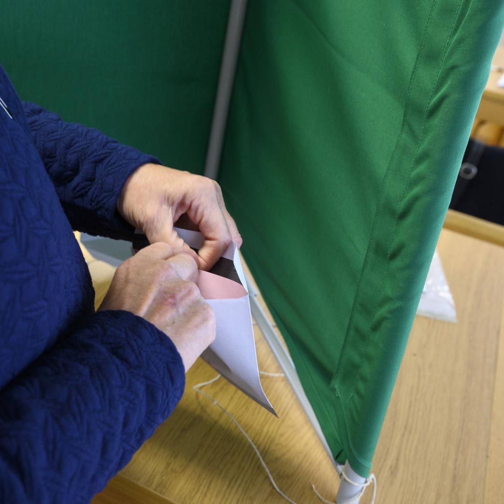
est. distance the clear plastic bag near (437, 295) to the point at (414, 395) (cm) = 23.1
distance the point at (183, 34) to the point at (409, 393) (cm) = 59.4
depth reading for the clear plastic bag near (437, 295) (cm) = 127.2
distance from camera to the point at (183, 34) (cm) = 123.6
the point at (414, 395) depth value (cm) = 109.8
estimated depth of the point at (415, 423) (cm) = 105.2
